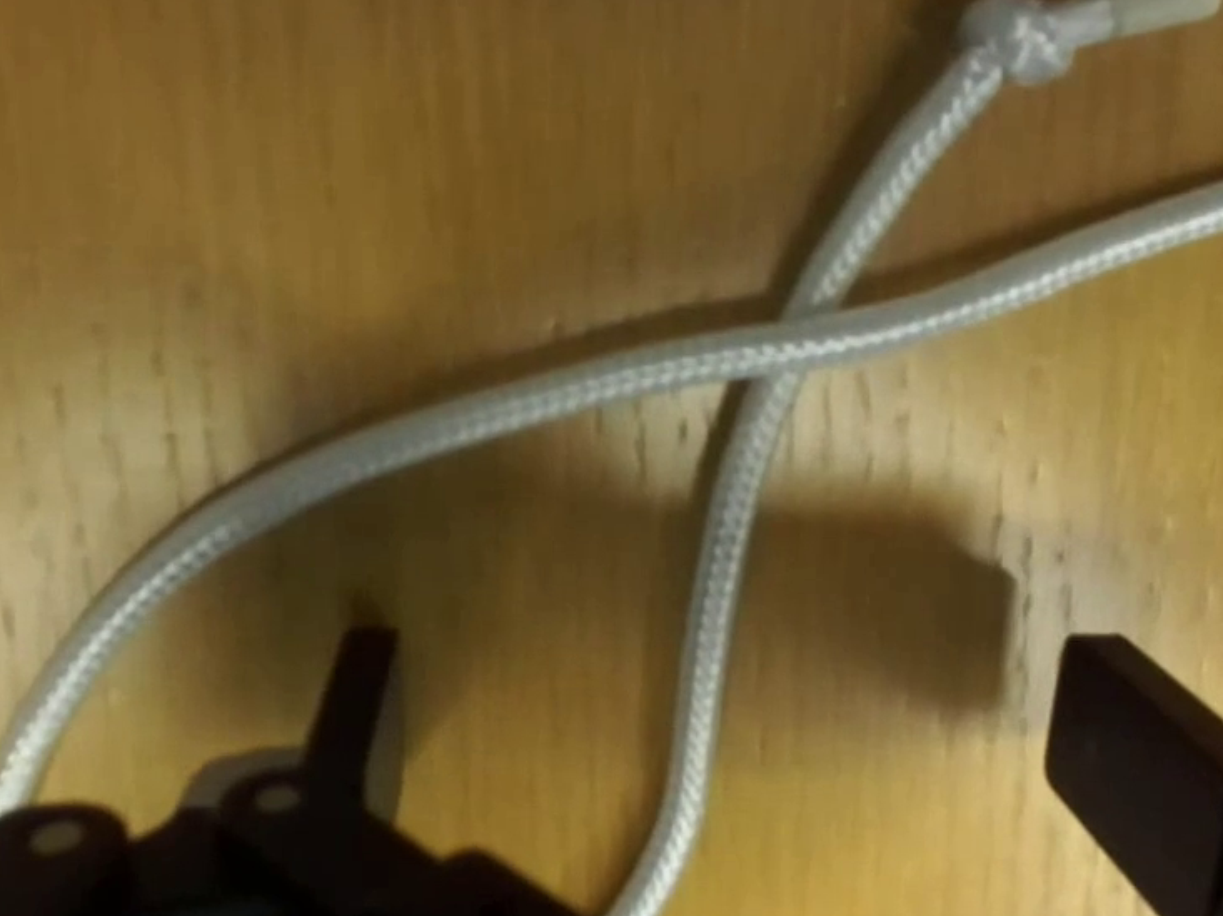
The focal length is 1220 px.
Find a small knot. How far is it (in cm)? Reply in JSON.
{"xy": [1010, 27], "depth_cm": 14.2}
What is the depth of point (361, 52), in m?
0.14
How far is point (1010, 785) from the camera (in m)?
0.17
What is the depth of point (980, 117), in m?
0.15
